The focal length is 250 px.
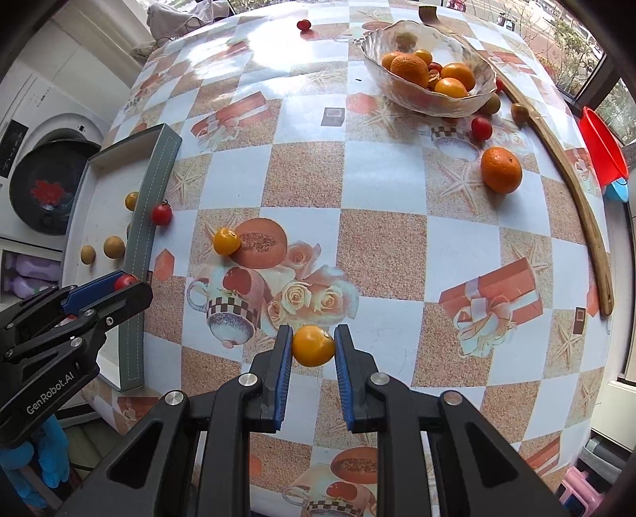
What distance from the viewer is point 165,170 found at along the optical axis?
8.46 inches

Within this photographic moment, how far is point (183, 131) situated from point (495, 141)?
13.44 inches

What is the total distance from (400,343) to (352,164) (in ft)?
0.466

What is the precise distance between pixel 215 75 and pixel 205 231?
24.0 centimetres

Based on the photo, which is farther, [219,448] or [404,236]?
[404,236]

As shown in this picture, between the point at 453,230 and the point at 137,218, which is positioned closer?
the point at 453,230

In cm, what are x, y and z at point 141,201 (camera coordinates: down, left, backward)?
(-6.8, 16.7, -19.0)

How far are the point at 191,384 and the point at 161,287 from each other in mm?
98

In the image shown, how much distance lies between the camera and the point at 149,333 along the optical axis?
0.206 metres

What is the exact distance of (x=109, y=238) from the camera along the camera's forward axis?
0.667ft

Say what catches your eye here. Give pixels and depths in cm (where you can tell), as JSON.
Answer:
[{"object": "yellow tomato", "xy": [313, 345], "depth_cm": 10.7}, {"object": "wooden strip", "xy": [572, 179]}]

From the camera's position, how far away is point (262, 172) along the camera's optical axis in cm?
19.8

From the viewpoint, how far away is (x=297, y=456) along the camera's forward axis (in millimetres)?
161

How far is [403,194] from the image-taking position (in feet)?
0.562

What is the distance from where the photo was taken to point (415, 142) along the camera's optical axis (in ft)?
0.569

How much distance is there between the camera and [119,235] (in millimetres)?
227

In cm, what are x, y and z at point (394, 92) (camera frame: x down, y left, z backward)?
(-14.7, -6.8, -15.3)

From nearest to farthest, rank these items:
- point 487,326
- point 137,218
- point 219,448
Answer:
point 219,448, point 487,326, point 137,218
